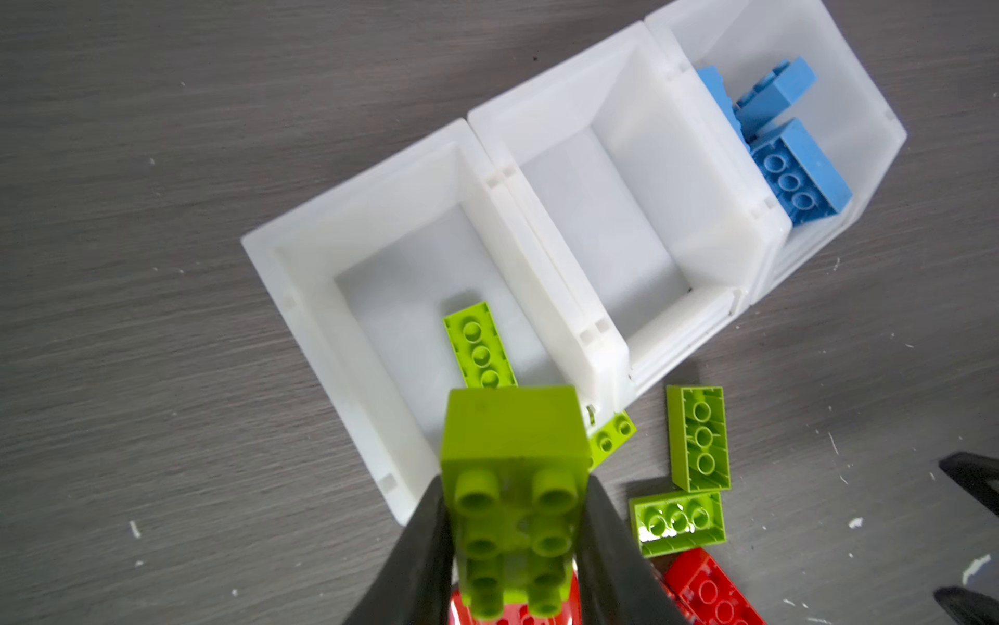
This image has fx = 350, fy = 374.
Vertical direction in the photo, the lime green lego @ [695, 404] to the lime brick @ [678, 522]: down.
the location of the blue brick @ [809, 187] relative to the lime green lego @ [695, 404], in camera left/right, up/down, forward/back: 7.6 centimeters right, 13.9 centimeters up and 0.4 centimeters back
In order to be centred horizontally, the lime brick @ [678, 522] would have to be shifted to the left.
